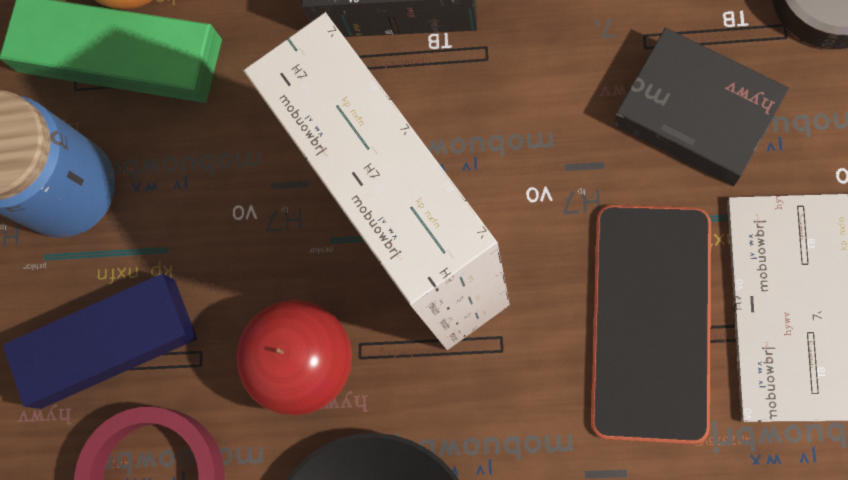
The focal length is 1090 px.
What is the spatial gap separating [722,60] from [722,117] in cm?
4.1

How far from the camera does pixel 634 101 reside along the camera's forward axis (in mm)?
744

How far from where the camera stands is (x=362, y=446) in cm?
72.7

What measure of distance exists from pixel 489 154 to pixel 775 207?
20.0 cm

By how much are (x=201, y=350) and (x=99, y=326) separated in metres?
0.072

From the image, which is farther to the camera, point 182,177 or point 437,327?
point 182,177

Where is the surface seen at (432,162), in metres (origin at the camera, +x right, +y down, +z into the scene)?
(0.004, -0.039, 0.552)

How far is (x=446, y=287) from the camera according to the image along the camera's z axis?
0.559 metres

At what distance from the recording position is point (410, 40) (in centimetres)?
80.2

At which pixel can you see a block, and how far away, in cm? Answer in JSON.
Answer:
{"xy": [99, 342], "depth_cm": 75.2}

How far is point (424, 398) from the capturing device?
0.748 m

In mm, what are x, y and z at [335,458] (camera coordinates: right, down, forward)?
(-59, 146, 729)

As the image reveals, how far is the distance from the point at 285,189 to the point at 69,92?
0.187 m

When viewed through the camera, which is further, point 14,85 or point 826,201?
point 14,85

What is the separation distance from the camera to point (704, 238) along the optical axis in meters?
0.741

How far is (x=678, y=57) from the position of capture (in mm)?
747

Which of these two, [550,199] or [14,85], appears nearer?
[550,199]

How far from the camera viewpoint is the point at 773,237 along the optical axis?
0.735m
